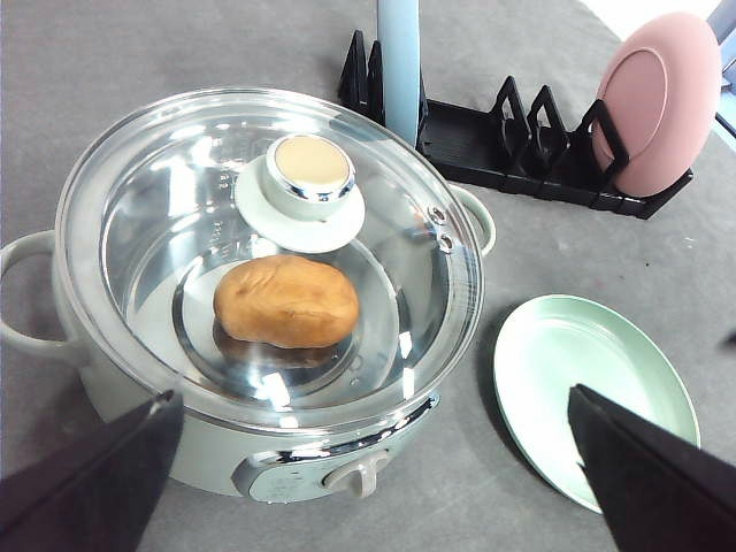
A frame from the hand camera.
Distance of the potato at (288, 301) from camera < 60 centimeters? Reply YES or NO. YES
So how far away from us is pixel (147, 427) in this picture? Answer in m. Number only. 0.091
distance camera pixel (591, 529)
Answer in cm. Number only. 41.5
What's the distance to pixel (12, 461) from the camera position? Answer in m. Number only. 0.321
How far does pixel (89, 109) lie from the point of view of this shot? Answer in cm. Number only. 49.3
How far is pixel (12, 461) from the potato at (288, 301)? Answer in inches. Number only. 7.7
